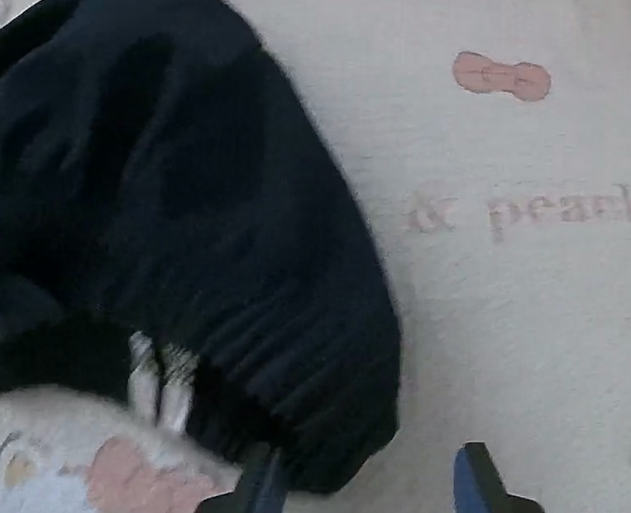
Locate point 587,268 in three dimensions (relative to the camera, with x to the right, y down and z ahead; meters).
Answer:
(0.115, 0.002, 0.197)

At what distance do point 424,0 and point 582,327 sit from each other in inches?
9.26

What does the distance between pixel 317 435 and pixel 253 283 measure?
0.045m

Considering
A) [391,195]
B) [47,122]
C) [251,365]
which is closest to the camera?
[251,365]

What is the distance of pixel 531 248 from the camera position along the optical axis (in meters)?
0.203

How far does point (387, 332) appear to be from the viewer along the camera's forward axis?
0.141 metres

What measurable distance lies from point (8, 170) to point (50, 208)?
30 millimetres

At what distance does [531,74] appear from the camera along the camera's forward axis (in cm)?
26.1

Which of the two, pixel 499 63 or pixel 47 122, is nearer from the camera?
pixel 47 122

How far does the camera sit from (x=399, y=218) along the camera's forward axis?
0.214 metres

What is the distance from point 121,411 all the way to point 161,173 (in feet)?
0.278

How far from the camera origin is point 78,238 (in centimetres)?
15.5

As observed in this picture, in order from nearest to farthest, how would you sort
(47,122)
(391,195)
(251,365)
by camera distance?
(251,365) < (47,122) < (391,195)

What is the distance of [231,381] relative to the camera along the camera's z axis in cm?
13.2

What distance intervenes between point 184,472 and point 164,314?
0.057 m

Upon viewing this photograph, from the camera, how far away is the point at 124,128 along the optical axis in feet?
0.534

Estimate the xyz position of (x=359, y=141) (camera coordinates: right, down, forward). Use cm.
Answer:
(2.0, -5.5, 23.9)

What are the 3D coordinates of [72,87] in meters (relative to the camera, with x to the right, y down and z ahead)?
(-0.088, -0.063, 0.163)

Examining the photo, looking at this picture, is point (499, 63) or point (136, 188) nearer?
point (136, 188)

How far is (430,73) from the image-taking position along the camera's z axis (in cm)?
26.4

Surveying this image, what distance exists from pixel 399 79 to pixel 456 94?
0.032 m

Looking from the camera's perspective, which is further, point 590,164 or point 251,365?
point 590,164

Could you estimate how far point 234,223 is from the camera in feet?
0.501
